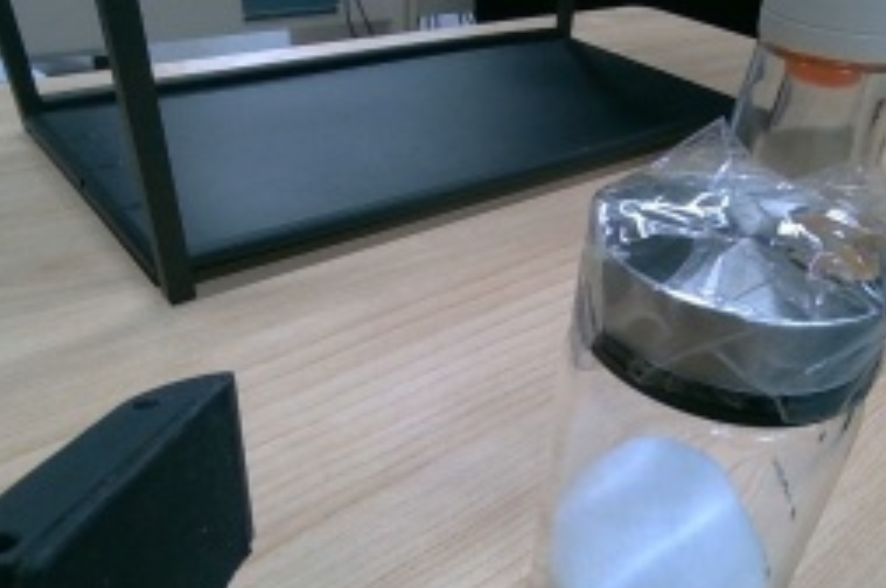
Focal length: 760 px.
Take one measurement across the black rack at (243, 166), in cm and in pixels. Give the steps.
True span ≈ 41.5 cm
Edge pixels: (22, 119), (716, 119)
Span in the image = 716 - 22 = 694 px
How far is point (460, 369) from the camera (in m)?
0.29
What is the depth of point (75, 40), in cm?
140.0
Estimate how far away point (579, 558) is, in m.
0.17
